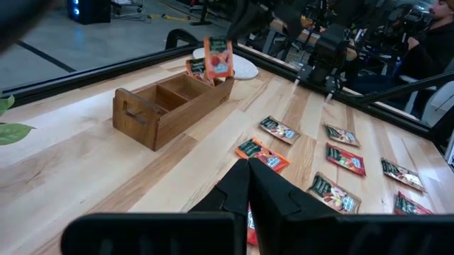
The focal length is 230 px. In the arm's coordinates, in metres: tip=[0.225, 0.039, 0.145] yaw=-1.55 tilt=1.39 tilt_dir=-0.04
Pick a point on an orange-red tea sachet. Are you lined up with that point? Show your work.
Orange-red tea sachet: at (218, 58)
Spot straight below the gripper: below the image
Offset right in the image ≈ -0.019 m
Offset up in the image ≈ 0.349 m
Image right, in the arm's axes = (cos(yaw), sin(yaw)) = (cos(-1.55), sin(-1.55)) = (0.021, -1.000)
Image up, in the arm's axes = (-sin(yaw), cos(yaw)) = (1.000, 0.021)
Move = offset right × image right + offset up × image up = -0.019 × (0.021, -1.000) + 0.349 × (1.000, 0.021) = (0.349, 0.026) m
New position = tip + move = (0.225, 0.039) + (0.349, 0.026) = (0.574, 0.065) m
Distance to move = √(0.349² + 0.026²) = 0.350 m
Lined up (within 0.02 m)? 0.350 ≥ 0.02, so no
